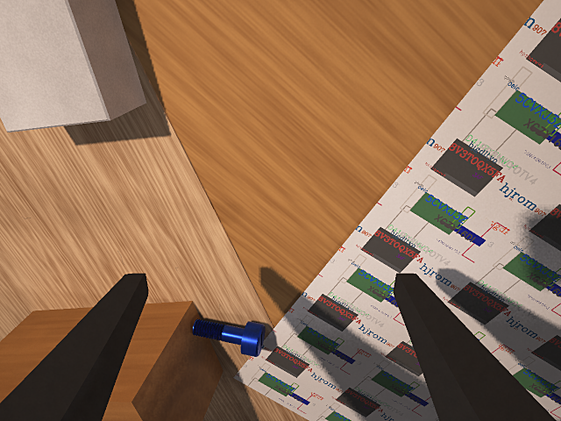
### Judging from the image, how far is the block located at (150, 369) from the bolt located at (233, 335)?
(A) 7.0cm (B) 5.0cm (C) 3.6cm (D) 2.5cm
B

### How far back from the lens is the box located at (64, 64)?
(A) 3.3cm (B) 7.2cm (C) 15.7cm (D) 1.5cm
C

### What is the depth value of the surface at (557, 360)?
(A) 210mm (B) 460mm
A

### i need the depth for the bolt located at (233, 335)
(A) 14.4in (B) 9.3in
B

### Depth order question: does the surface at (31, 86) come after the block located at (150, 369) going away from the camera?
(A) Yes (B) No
B

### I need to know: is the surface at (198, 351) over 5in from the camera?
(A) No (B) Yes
B

